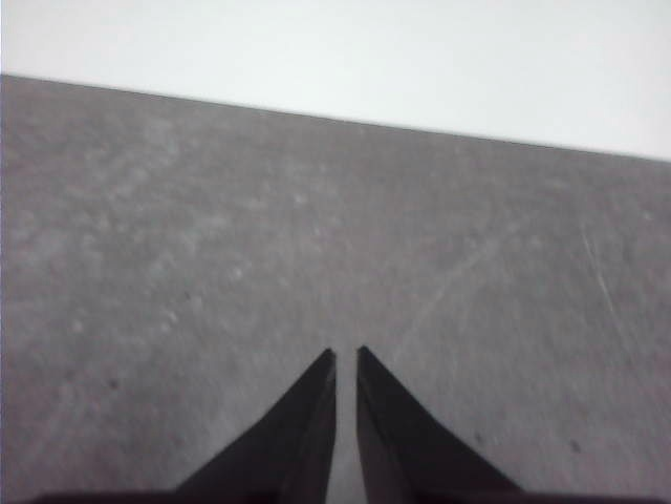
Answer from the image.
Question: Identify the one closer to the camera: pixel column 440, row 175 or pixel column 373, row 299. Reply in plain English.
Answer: Pixel column 373, row 299.

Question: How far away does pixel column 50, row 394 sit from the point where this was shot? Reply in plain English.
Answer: About 9.7 inches.

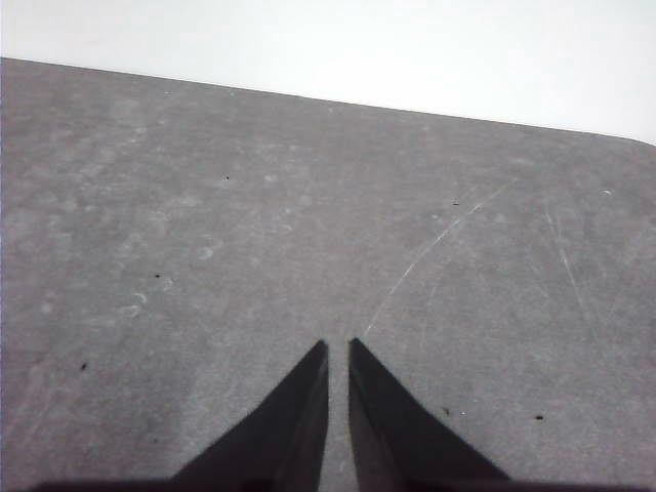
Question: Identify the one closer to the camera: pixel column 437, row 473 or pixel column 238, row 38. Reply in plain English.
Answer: Pixel column 437, row 473.

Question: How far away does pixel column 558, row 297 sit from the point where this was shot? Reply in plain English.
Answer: About 14.2 inches.

